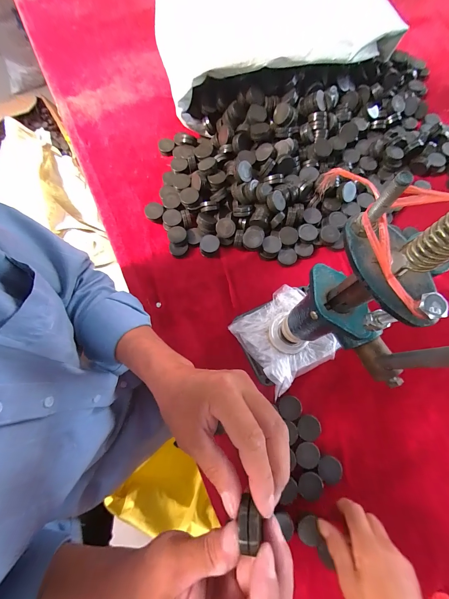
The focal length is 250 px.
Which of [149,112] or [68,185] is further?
[68,185]

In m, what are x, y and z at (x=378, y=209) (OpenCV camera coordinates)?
(0.082, -0.048, 0.135)

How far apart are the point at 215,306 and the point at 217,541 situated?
292 millimetres

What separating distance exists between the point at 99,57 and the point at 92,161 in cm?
24.4

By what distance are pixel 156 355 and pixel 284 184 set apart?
13.61 inches

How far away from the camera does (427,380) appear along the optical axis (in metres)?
0.39

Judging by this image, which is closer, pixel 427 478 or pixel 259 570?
pixel 259 570

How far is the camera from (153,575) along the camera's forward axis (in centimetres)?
17.9

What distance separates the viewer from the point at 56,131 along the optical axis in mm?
1172

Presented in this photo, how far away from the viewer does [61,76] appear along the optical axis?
55.3cm

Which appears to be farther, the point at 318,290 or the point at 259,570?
the point at 318,290

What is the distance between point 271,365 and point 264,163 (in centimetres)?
33.4

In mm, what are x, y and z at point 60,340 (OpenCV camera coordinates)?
(-167, 42, 257)

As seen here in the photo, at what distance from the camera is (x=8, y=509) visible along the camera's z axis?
22.0cm

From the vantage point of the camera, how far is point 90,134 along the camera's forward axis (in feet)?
1.71

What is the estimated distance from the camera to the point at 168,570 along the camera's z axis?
176mm

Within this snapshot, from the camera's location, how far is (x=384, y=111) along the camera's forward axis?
0.51m

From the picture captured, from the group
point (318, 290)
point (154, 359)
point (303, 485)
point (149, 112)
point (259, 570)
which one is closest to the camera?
point (259, 570)

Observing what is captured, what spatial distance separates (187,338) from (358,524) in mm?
320

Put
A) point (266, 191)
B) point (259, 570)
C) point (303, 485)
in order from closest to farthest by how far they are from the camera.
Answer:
1. point (259, 570)
2. point (303, 485)
3. point (266, 191)

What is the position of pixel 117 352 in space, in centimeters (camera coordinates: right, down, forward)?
(-12.5, 6.2, 29.6)

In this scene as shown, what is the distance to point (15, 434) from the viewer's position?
23.4 centimetres

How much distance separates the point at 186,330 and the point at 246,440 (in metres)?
0.27
